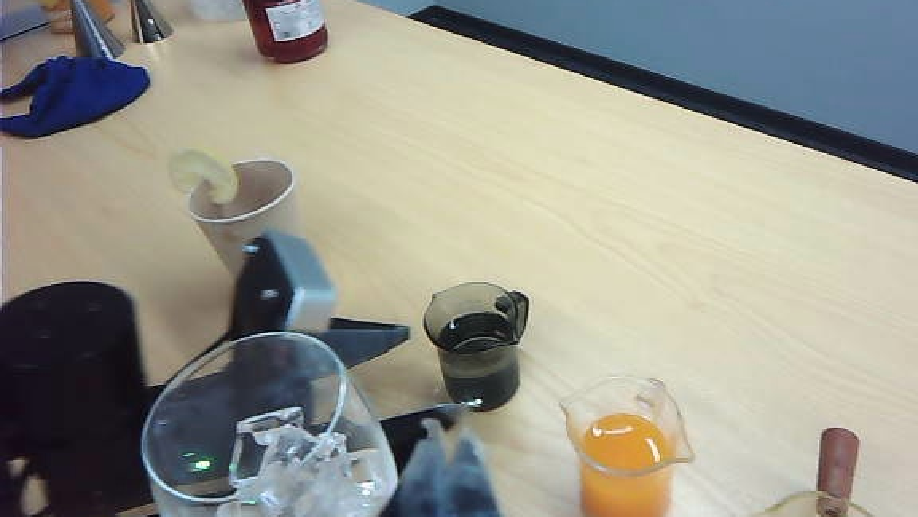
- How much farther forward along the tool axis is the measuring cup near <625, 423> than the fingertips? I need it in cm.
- 20.7 cm.
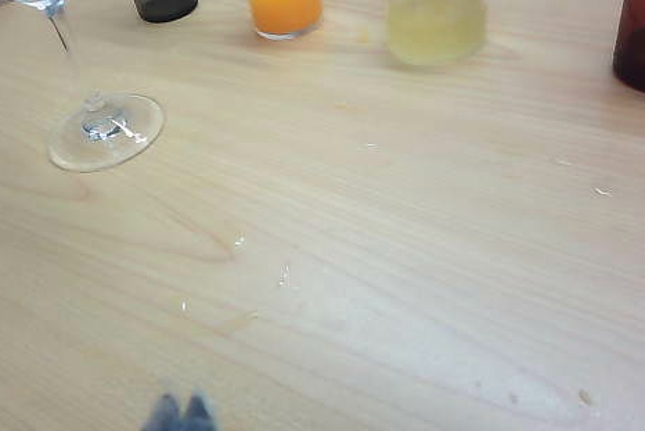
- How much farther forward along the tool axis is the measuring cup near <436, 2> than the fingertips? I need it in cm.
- 30.7 cm.
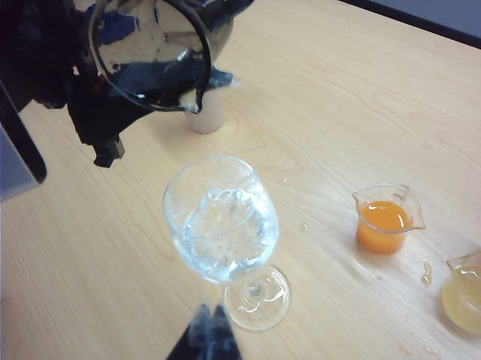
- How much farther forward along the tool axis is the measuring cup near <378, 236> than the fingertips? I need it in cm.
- 21.0 cm.
